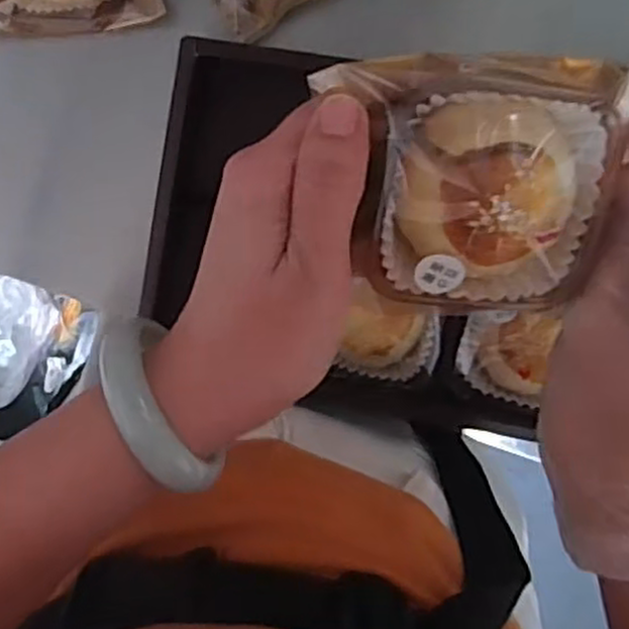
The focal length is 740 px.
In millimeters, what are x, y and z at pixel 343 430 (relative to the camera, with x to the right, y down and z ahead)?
(14, 60, 404)

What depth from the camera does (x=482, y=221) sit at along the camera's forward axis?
8.67 inches

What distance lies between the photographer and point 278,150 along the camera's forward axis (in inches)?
8.72

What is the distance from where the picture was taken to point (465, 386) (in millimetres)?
433

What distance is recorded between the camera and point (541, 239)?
22.4 centimetres

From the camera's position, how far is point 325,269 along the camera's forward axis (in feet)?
0.720

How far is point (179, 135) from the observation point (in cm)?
38.1

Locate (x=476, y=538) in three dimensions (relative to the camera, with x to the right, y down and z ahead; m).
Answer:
(0.074, 0.104, 0.374)

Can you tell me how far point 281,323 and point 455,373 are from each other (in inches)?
9.16

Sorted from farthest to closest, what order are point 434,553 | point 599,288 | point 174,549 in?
1. point 434,553
2. point 174,549
3. point 599,288

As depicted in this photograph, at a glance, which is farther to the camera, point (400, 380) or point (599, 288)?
point (400, 380)

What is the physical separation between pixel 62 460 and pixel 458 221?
14.5 centimetres

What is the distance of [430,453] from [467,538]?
64 millimetres

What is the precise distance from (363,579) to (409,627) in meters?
0.024

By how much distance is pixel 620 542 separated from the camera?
258mm

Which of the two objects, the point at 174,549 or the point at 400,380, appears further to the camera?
the point at 400,380

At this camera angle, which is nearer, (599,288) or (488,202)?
(488,202)

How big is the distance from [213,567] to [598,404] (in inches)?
6.37

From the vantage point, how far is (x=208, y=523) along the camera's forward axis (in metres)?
0.320

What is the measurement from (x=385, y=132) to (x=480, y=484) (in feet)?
0.822

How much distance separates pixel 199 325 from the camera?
23.5 cm

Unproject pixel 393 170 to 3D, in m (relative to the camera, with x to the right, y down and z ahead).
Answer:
(0.023, -0.044, 0.223)

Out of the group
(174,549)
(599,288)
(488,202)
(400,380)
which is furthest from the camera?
(400,380)
